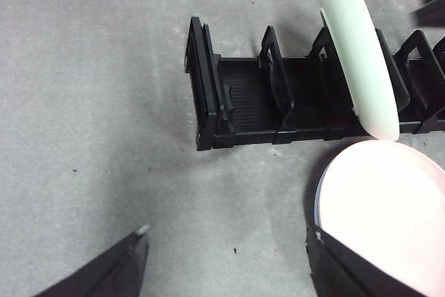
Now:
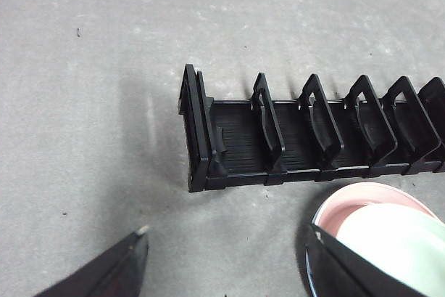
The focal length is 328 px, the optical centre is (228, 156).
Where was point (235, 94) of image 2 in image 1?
[242, 52]
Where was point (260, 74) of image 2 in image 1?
[269, 27]
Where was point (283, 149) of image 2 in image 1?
[292, 107]
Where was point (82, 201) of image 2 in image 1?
[92, 158]
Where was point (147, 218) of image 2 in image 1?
[156, 175]
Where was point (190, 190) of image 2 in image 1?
[198, 148]
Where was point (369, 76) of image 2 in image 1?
[382, 31]
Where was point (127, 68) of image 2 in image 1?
[132, 26]
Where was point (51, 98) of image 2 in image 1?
[55, 56]
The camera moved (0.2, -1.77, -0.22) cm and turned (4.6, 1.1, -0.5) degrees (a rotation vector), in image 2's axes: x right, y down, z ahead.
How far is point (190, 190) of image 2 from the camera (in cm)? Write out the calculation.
In image 1: (198, 148)
Lens distortion: small
Corrected for the turn = (198, 148) rotated by (-4.6, -1.1, 0.5) degrees = (192, 174)
Disparity in y = 174 - 190 = -16 px
Pixels from centre = 174 - 156 = 18 px
Depth = (focal length * move down - pixels from centre * move ahead) / disparity = (328 * (-1.77) - 18 * (-0.22)) / (-16) = (-580.56 - (-3.96)) / (-16) = -576.6 / (-16) = 36.0 cm
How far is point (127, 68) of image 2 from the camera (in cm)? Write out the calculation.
In image 1: (132, 26)
Lens distortion: small
Corrected for the turn = (132, 26) rotated by (-4.6, -1.1, 0.5) degrees = (129, 54)
Disparity in y = 54 - 68 = -14 px
Pixels from centre = 54 - 156 = -102 px
Depth = (focal length * move down - pixels from centre * move ahead) / disparity = (328 * (-1.77) - (-102) * (-0.22)) / (-14) = (-580.56 - 22.44) / (-14) = -603 / (-14) = 43.1 cm
